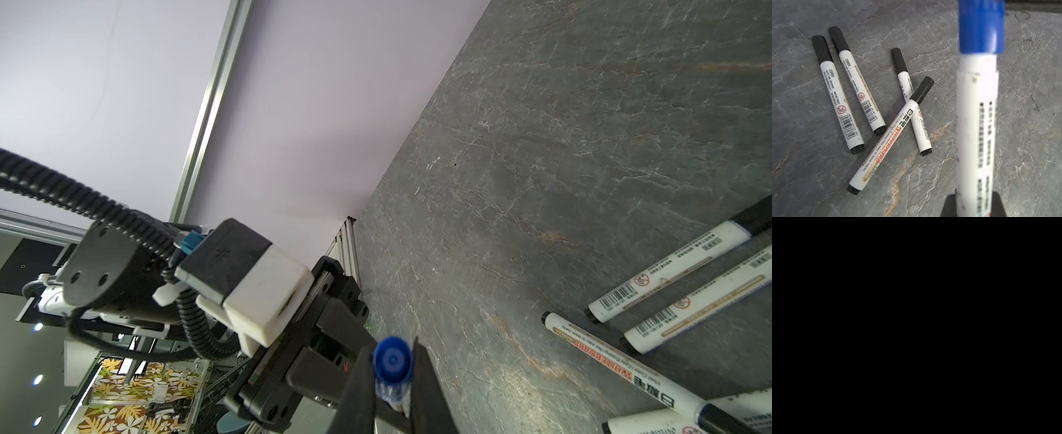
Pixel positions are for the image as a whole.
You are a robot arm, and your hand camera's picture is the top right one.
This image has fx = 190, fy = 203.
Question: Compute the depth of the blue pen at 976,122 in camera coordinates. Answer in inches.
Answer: Approximately 2.2 in.

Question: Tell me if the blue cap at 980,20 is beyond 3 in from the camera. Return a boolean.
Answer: false

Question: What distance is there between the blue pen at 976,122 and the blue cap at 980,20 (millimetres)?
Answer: About 28 mm.

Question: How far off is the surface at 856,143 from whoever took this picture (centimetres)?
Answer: Looks like 22.0 cm.

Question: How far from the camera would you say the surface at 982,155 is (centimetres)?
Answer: The surface at 982,155 sits about 6.0 cm away.

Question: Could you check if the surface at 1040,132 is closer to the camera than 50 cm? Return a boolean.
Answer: true

